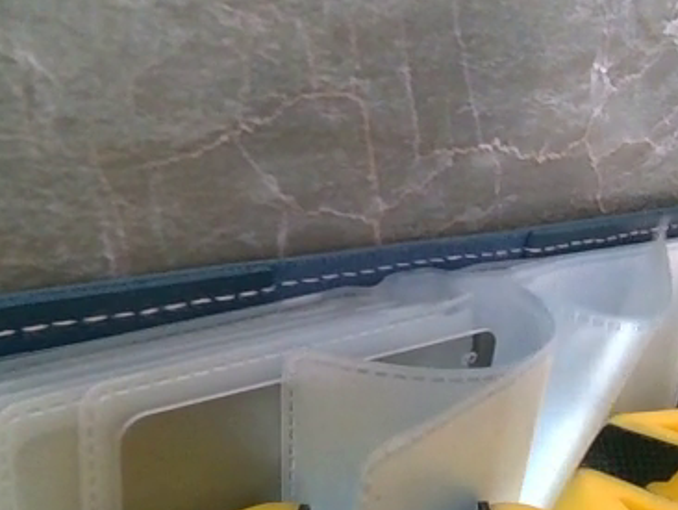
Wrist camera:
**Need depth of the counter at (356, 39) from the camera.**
It's about 88 mm away.

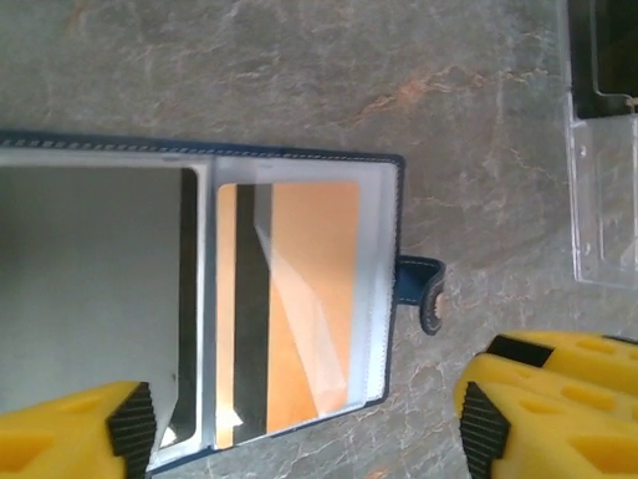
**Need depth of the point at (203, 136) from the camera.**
It's about 148 mm away.

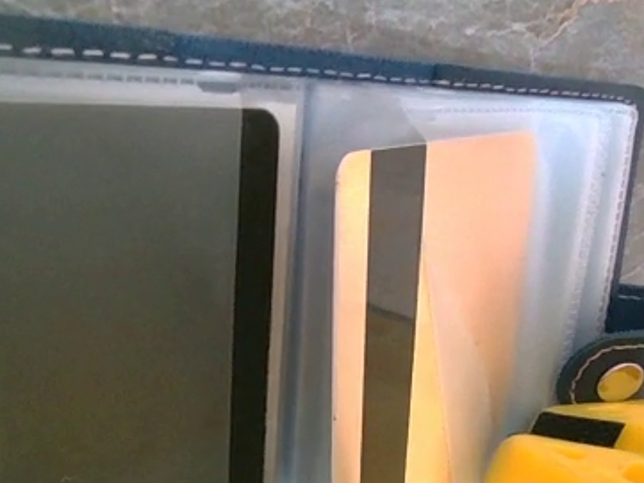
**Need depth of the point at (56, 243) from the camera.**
It's about 80 mm away.

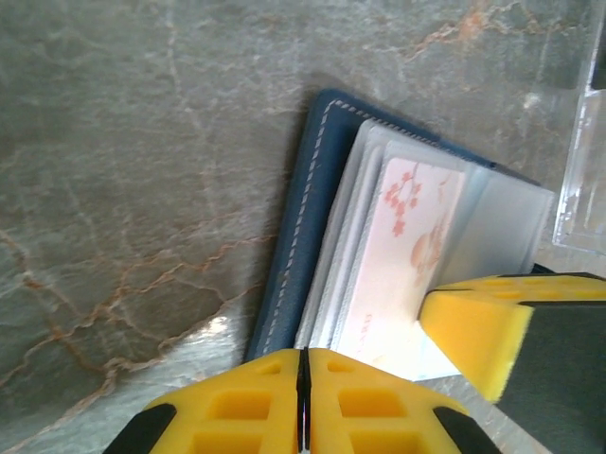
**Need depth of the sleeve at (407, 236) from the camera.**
It's about 124 mm away.

